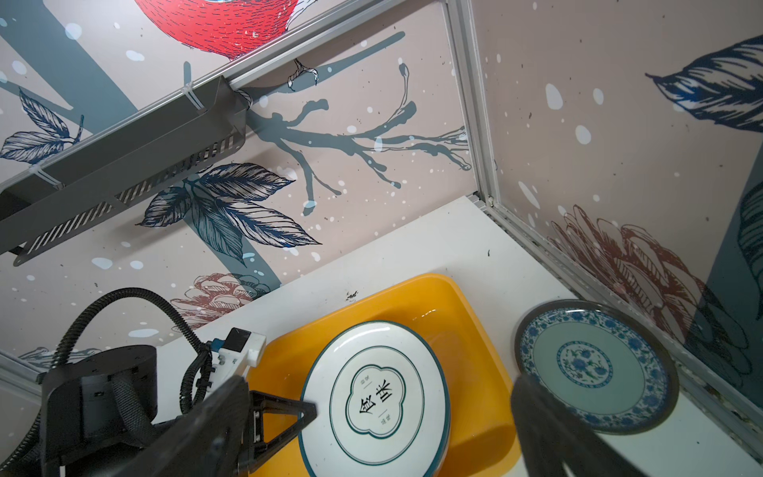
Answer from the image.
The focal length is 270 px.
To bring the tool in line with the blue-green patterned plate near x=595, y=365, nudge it right.
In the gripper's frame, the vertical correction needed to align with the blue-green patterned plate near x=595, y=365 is 18.5 cm down.
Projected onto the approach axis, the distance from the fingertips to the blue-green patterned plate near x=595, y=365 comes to 16.1 cm.
